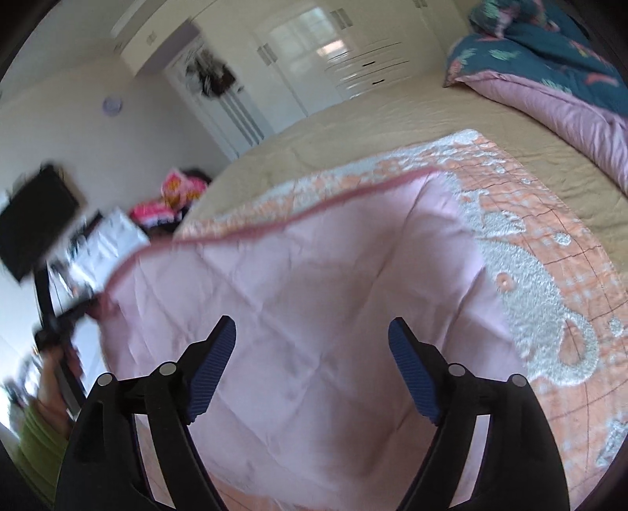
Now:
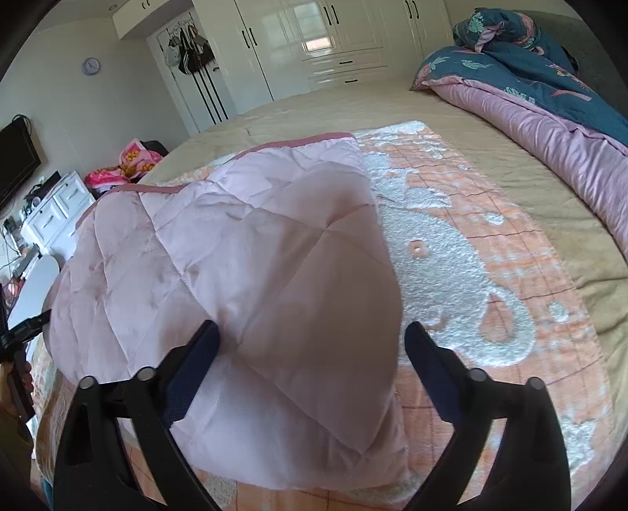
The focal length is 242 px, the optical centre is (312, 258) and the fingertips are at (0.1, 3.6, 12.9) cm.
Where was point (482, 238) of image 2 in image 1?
[556, 263]
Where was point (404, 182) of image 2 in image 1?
[478, 207]
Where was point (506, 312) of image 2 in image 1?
[578, 336]
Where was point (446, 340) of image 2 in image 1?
[534, 369]
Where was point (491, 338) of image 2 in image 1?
[568, 361]
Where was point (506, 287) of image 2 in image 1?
[578, 311]
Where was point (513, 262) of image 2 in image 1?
[581, 284]
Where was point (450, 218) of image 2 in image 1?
[527, 244]
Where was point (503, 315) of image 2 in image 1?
[576, 338]
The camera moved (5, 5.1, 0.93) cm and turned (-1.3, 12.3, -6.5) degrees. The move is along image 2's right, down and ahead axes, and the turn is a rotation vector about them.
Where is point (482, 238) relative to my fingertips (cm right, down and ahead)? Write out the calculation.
Match in image 1: (556, 263)
Lens distortion: too large to triangulate
Depth ≈ 20.8 cm
Right of the camera ≈ 17.9 cm
Down from the camera ≈ -2.1 cm
Offset = (right, down, depth) - fingertips = (17.9, -2.1, 20.8) - (0.1, 3.6, 12.9) = (17.8, -5.7, 7.9) cm
Would the fingertips close on that exact spot? no
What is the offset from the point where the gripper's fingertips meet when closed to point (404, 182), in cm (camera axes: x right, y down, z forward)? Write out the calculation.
Match in image 1: (478, 207)
Lens distortion: large, but it has little effect on this depth
Without the rotation = (478, 207) rotated by (1.3, -12.3, 6.5) degrees = (415, 222)
Disparity in y = 222 - 182 = 40 px
Pixels from centre = 222 - 258 = -36 px
Depth = (focal length · move down - pixels from centre · move ahead) / disparity = (242 · 5.1 - (-36) · 0.93) / 40 = (1234.2 - (-33.48)) / 40 = 1267.68 / 40 = 31.7 cm
Right of the camera ≈ 13.2 cm
Down from the camera ≈ -10.9 cm
Offset = (right, down, depth) - fingertips = (13.2, -10.9, 31.7) - (0.1, 3.6, 12.9) = (13.1, -14.5, 18.8) cm
Would the fingertips close on that exact spot? no
